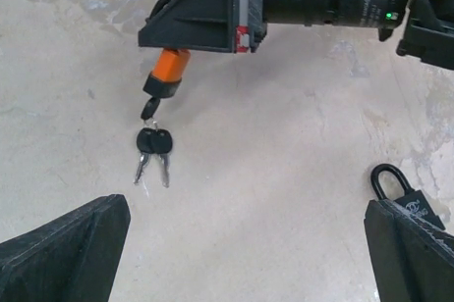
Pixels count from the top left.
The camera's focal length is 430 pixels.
Prompt: Keeping the padlock where it is, which way must the thin key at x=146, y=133 be moved to reach it, right or left? Format: JSON
Response: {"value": "right"}

Prompt: With respect to the picture, does the padlock head down or up to reach the thin key? Format: JSON
Response: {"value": "up"}

